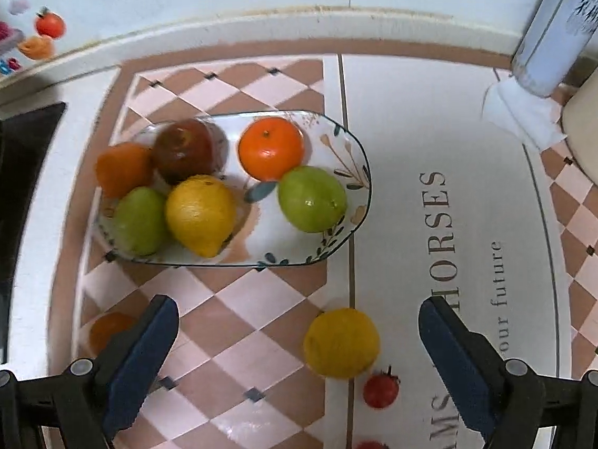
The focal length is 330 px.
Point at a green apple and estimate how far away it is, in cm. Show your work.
Position in the image: (312, 197)
Endpoints: (288, 172), (334, 224)
Size in the image = √((334 - 288)² + (224 - 172)²) = 69 px
Physical size ≈ 5.6 cm
Distance = focal length × physical size / size in the image = 330 × 5.6 / 69 = 26.8 cm
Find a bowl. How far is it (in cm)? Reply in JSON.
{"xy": [262, 240], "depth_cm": 29.2}
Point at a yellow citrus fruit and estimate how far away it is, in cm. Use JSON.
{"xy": [341, 344], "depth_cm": 21.6}
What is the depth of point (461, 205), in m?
0.300
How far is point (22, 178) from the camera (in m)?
0.352
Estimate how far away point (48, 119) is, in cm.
39.1
